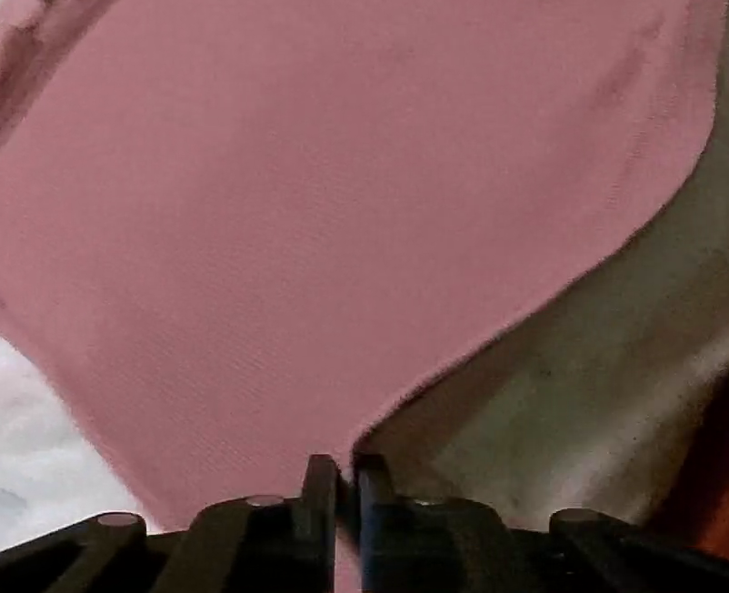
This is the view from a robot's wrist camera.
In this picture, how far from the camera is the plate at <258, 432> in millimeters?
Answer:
This photo doesn't show any plate.
How far off is the pink garment at <314, 139> from whoever took this picture in millimeters?
Answer:
264 millimeters
Could you estimate how far the spot at <172, 124> is from the camera in millimeters?
Answer:
287 millimeters
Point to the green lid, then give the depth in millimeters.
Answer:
I can't spot any green lid.
